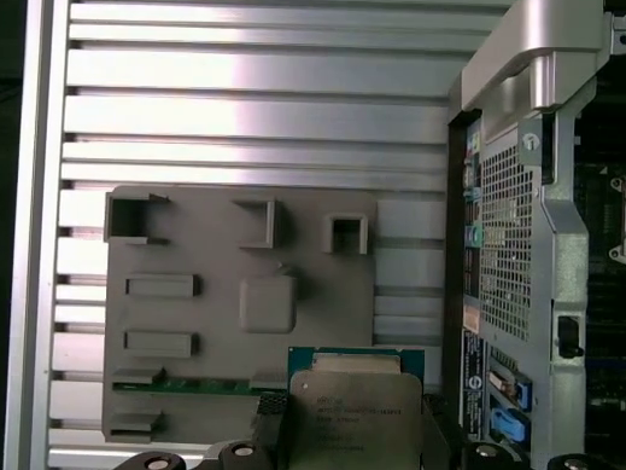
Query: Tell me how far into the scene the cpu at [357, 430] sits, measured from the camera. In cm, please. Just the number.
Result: 15.2
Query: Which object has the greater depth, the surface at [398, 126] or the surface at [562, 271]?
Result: surface at [398, 126]
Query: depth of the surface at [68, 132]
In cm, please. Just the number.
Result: 40.8
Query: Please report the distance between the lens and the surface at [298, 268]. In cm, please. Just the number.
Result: 39.2
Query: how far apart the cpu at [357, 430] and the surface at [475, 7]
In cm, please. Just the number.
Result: 37.3
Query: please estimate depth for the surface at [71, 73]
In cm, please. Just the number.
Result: 40.9
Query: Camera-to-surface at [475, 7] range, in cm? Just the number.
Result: 39.6
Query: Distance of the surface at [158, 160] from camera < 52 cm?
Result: Yes.
